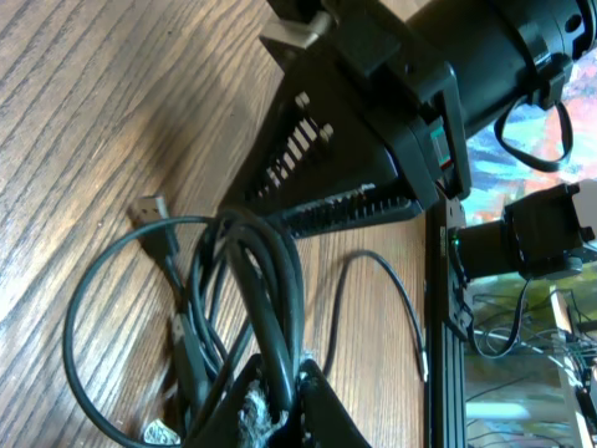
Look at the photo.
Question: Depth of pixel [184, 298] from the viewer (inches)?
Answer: 8.1

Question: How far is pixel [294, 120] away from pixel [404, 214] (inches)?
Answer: 2.6

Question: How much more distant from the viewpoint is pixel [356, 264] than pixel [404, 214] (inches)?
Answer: 6.9

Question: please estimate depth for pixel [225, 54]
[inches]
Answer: 11.2

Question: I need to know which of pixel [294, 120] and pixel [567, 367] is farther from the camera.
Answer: pixel [567, 367]

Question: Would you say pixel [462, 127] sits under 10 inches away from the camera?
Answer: Yep.

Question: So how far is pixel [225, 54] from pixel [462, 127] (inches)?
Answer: 7.7

